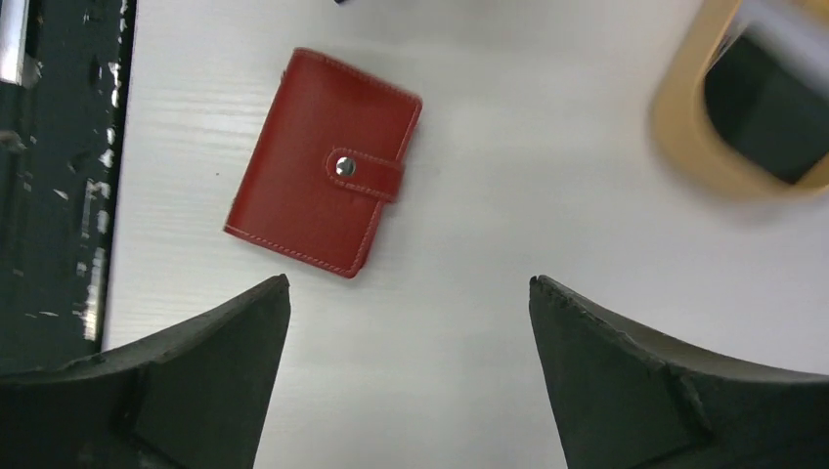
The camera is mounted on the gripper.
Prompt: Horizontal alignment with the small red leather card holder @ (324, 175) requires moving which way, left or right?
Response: left

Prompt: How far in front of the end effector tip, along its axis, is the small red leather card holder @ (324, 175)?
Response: 7.7 cm

